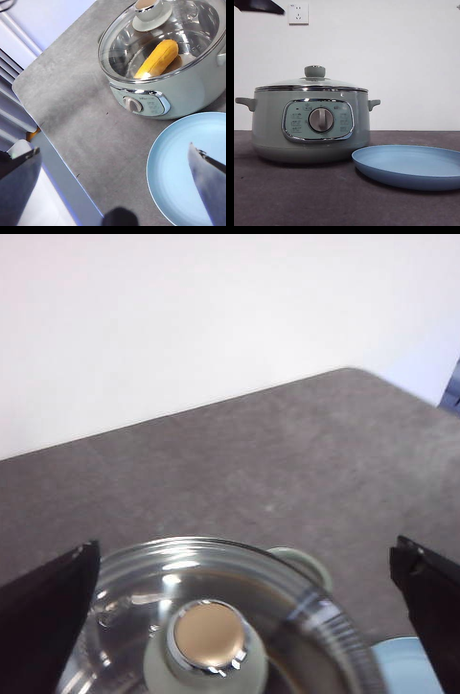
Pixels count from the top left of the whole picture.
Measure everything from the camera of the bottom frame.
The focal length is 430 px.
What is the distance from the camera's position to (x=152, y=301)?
2.120 ft

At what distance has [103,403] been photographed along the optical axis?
691 mm

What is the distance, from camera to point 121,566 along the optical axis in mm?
343

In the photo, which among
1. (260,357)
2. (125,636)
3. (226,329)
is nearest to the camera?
(125,636)

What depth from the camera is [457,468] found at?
0.746 metres

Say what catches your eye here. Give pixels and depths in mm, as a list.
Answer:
- lid knob [207, 646]: 241 mm

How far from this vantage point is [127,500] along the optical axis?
59.5cm

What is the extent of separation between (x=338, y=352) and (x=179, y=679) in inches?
35.19

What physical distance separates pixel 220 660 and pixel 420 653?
1.012 ft

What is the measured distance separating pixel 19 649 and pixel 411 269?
1131 mm

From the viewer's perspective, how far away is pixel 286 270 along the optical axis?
770 mm

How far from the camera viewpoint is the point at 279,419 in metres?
0.814

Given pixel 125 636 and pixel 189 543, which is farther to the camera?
pixel 189 543

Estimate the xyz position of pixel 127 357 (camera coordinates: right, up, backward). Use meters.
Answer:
(-0.155, 0.163, -0.670)

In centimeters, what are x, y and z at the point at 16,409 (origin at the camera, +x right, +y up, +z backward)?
(-29.1, 7.5, -61.1)

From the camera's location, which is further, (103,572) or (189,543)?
(189,543)

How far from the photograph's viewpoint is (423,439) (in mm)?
813

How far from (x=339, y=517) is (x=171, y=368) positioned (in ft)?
1.201
